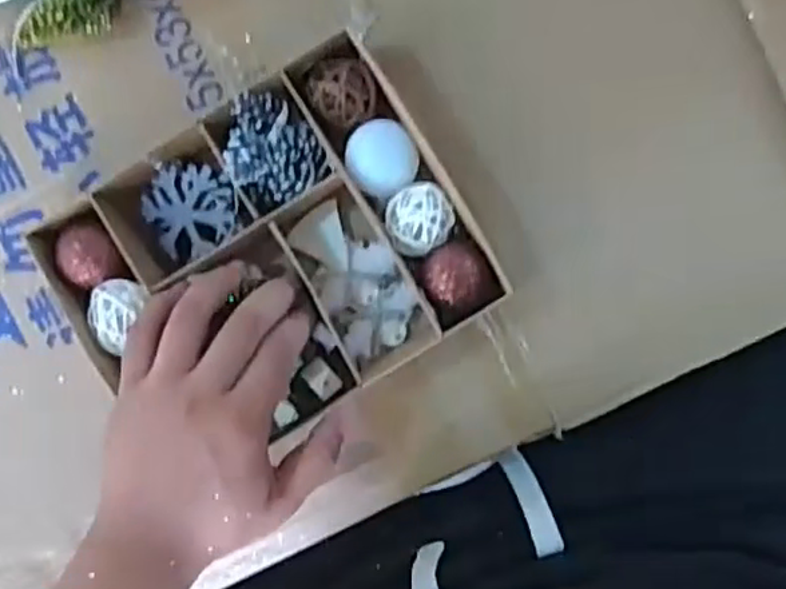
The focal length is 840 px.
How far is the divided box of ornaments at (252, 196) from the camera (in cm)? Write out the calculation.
Opposite edges: (97, 369), (435, 153)
Real size ≈ 21.7 cm
Apparent size = √((435 - 97)² + (369 - 153)²) = 401 px
Depth = focal length · real size / apparent size = 840 · 21.7 / 401 = 45.5 cm
